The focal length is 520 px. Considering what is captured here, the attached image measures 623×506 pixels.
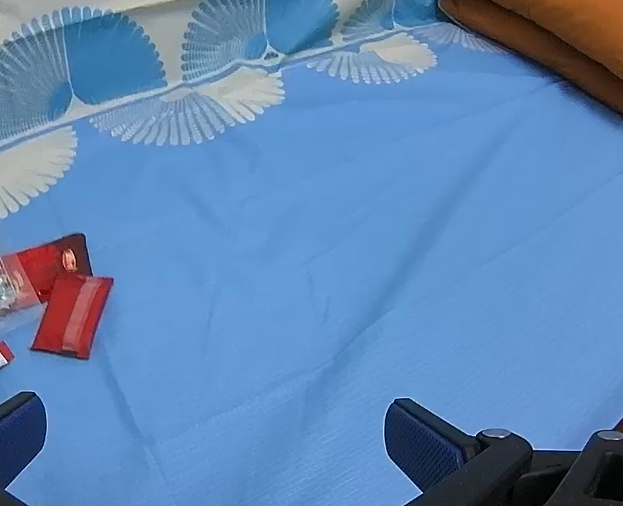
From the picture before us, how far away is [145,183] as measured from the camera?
535 millimetres

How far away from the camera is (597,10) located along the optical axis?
642 millimetres

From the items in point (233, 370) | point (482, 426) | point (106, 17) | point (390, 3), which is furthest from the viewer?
point (390, 3)

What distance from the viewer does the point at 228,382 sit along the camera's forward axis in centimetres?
35.8

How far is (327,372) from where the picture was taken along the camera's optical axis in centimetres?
36.5

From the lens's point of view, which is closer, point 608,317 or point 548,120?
point 608,317

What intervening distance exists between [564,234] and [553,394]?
0.636 feet

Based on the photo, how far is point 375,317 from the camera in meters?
0.40

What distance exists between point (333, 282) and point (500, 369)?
6.05 inches

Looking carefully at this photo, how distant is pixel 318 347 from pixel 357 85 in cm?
44.2

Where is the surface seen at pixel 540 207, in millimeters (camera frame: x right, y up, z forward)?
(245, 49, 515)

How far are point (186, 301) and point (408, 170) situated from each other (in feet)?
0.92

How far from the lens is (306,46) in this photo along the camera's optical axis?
2.561 feet

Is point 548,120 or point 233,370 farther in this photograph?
point 548,120

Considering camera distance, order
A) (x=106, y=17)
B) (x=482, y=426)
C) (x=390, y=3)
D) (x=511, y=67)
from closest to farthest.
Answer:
(x=482, y=426)
(x=106, y=17)
(x=511, y=67)
(x=390, y=3)

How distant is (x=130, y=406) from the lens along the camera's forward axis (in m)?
0.34

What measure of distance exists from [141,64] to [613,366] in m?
0.67

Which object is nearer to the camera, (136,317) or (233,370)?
(233,370)

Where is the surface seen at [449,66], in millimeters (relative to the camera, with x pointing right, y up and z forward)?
(225, 291, 768)

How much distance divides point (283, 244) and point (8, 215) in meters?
0.30

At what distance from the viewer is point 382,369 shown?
366mm

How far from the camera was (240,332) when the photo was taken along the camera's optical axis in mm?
392

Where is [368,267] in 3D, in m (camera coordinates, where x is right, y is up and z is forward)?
(0.049, -0.012, 0.446)
